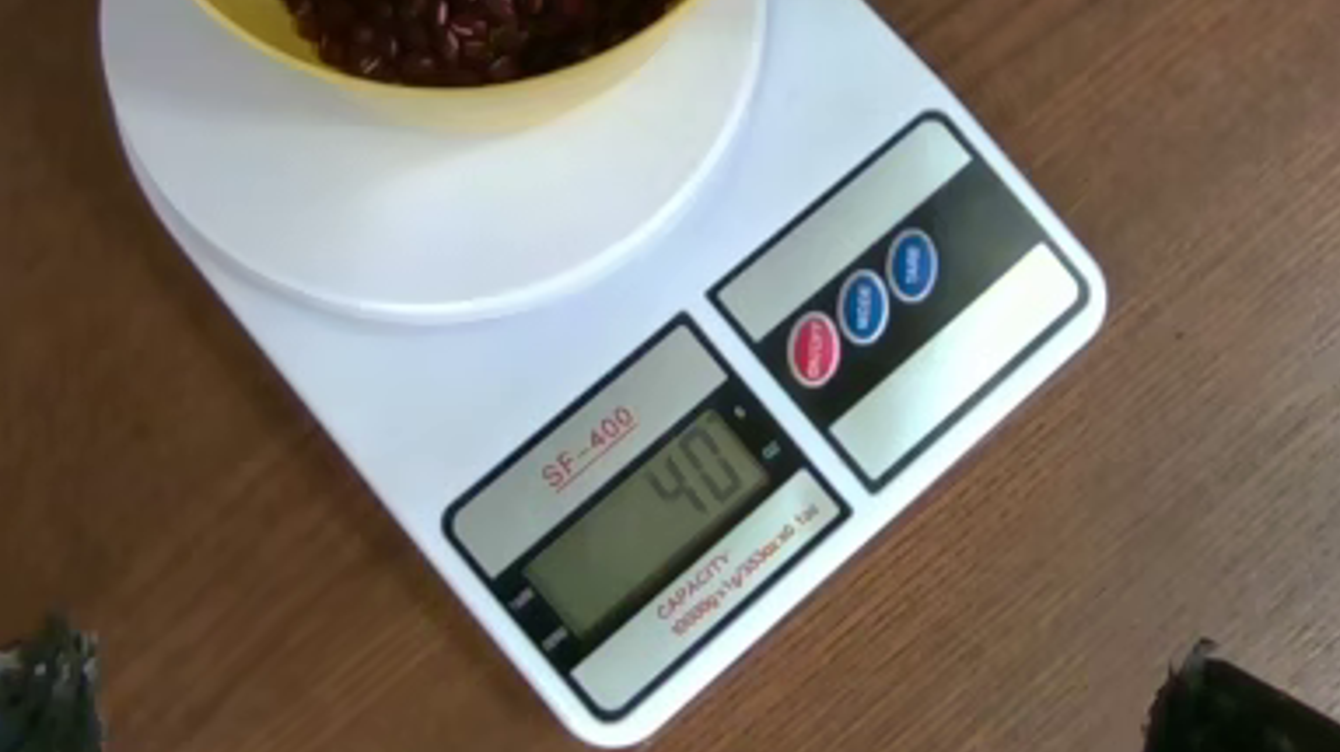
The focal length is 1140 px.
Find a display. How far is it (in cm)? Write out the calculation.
Pixel: (697, 480)
Endpoints: (554, 606), (739, 446)
Size in the image = sqrt((739 - 554)**2 + (606 - 446)**2) = 245 px
True size ~ 5.1 cm
Depth = focal length * true size / size in the image = 1140 * 5.1 / 245 = 23.7 cm
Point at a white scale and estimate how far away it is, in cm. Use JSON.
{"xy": [659, 323], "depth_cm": 24.2}
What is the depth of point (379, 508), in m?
0.255
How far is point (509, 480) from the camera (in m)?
0.235
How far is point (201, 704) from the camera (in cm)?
24.5
